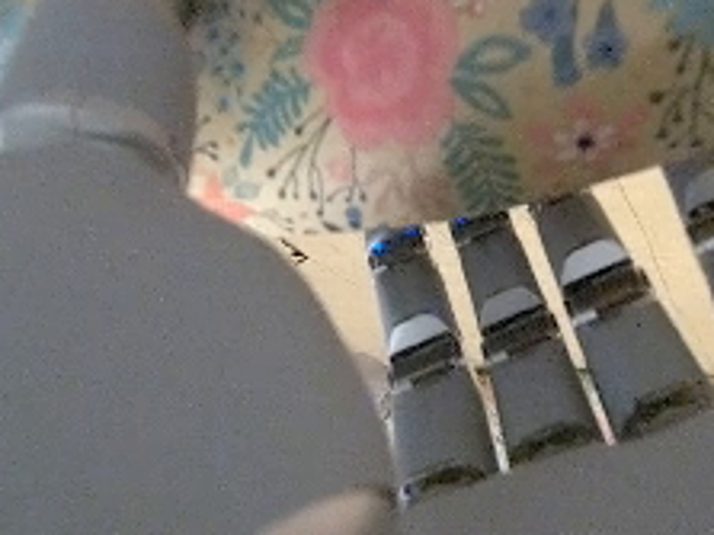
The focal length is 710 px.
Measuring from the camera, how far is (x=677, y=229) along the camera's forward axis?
9.96 inches

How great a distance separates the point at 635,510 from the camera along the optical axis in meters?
0.07

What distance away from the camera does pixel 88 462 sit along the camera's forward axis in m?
0.05

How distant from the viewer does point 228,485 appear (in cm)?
5.2

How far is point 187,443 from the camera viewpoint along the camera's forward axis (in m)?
0.05

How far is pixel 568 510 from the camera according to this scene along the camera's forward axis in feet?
0.22

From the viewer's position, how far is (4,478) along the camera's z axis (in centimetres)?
5.3

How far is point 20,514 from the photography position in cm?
5.1
